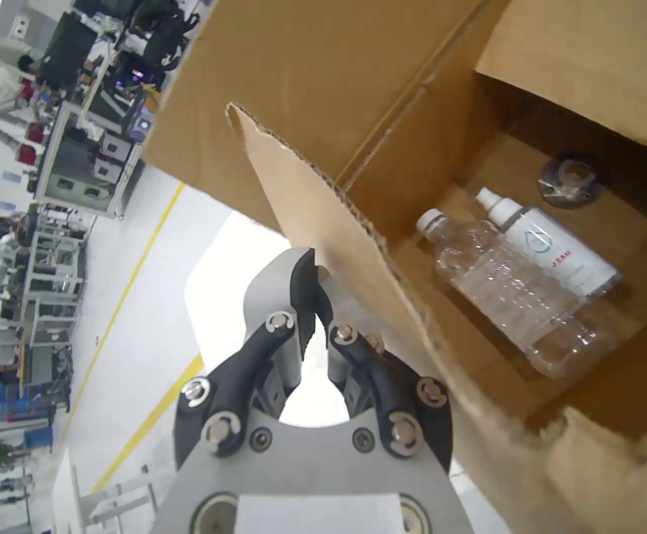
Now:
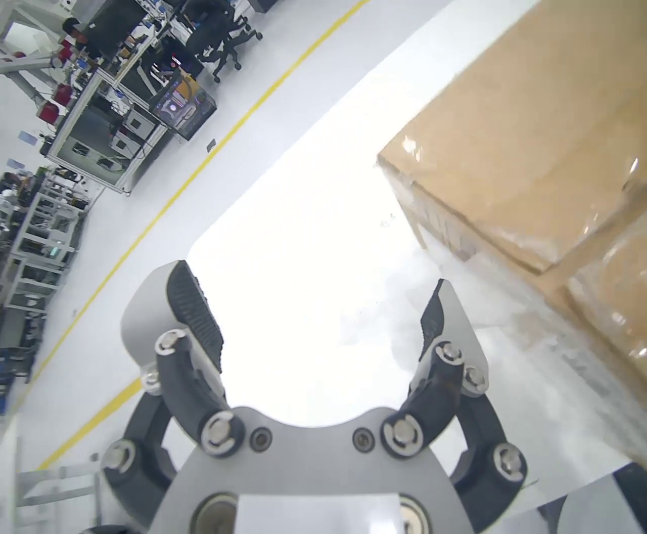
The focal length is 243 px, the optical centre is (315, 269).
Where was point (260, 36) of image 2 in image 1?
hidden
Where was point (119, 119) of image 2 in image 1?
[95, 146]
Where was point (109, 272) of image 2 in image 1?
[121, 297]
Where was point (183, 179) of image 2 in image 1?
[169, 195]
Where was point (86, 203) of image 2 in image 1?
[83, 232]
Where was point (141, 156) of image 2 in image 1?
[125, 178]
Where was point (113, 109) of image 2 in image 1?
[88, 137]
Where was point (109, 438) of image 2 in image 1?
[154, 449]
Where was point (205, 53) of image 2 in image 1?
[164, 62]
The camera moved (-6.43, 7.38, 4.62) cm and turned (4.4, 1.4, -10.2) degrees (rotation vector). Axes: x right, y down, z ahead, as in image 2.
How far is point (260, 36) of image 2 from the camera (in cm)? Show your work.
Match in image 1: hidden, so can't triangulate
Depth by eye ≈ 235.3 cm
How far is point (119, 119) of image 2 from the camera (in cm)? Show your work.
Match in image 1: (95, 146)
Lens distortion: too large to triangulate
Depth by eye ≈ 265.2 cm
